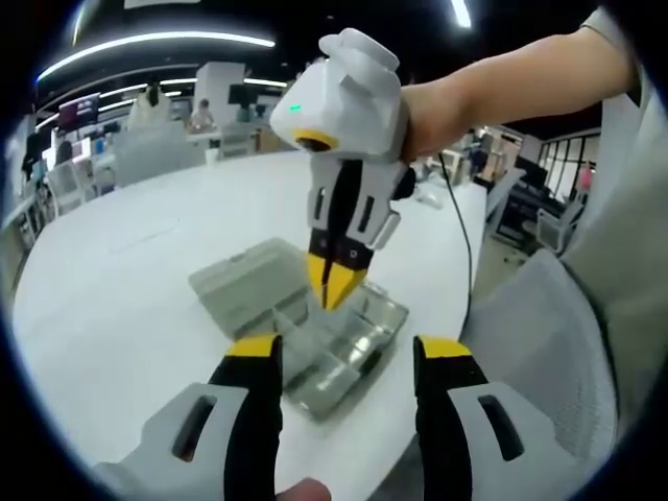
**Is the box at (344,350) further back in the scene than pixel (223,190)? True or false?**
False.

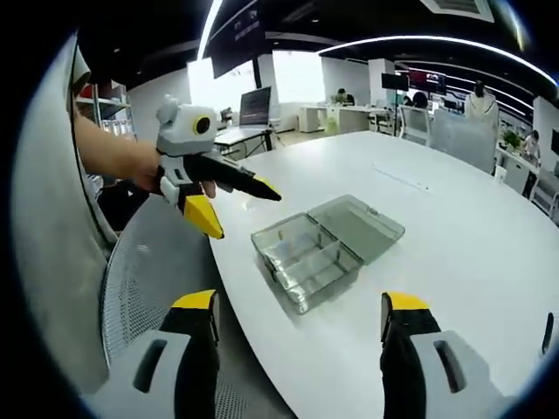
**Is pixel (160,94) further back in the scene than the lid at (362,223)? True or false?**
True.

